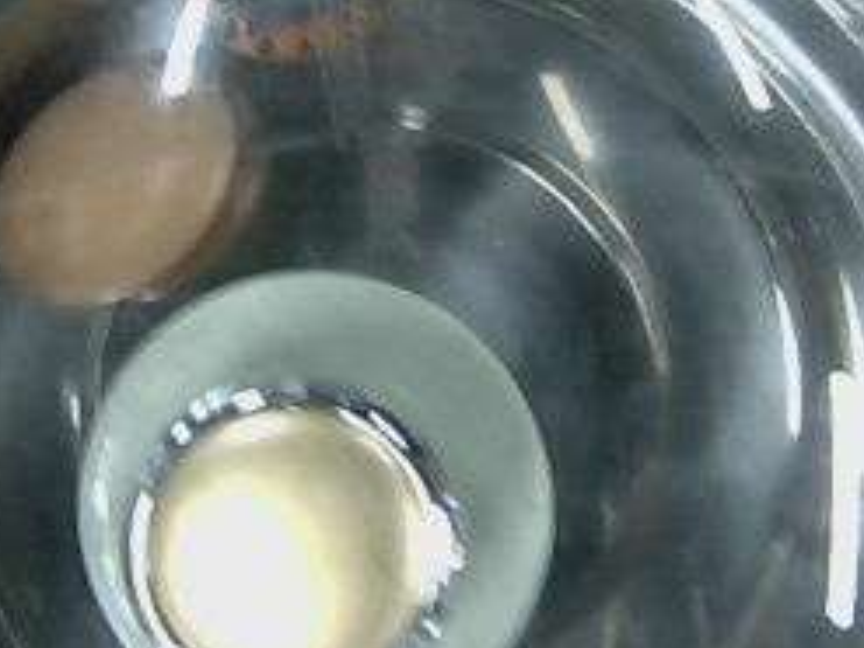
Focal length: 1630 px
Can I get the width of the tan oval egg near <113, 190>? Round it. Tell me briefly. It measures about 4 centimeters.
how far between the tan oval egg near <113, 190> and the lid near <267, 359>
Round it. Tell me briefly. That's roughly 13 centimeters.
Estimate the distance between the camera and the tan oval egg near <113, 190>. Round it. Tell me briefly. Close to 35 centimeters.
